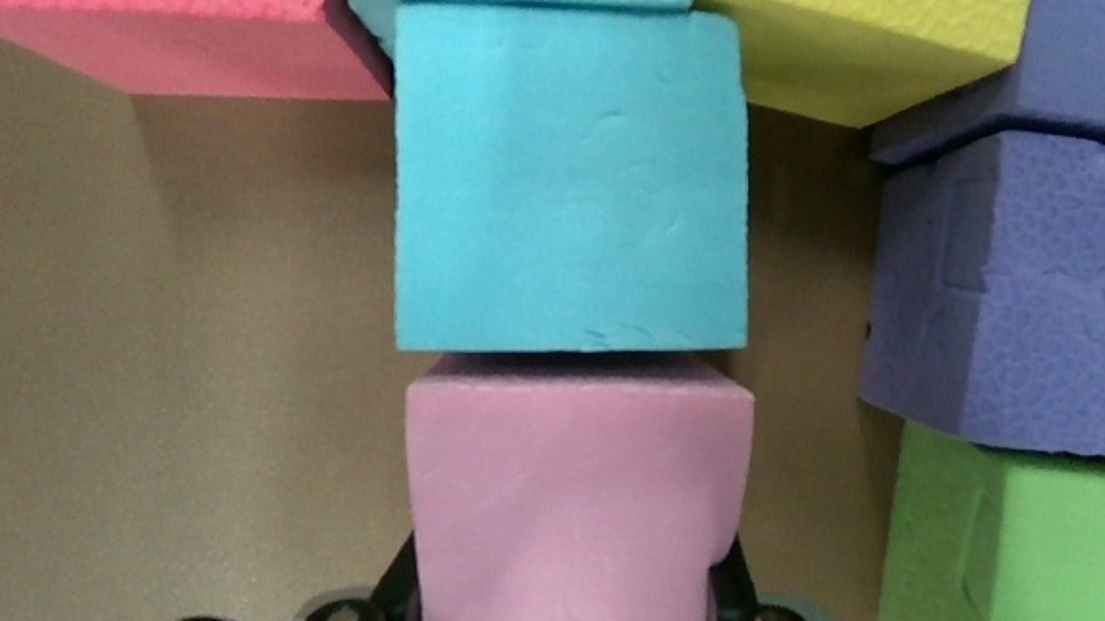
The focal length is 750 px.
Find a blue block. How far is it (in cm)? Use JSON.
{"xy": [571, 141], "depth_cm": 12.5}
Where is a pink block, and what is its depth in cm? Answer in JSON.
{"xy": [581, 481], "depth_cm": 12.5}
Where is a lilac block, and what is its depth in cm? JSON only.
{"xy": [1051, 307], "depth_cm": 13.7}
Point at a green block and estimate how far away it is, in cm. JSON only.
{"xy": [1082, 575], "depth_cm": 14.0}
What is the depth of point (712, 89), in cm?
12.7
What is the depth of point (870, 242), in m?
0.195
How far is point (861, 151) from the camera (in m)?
0.193
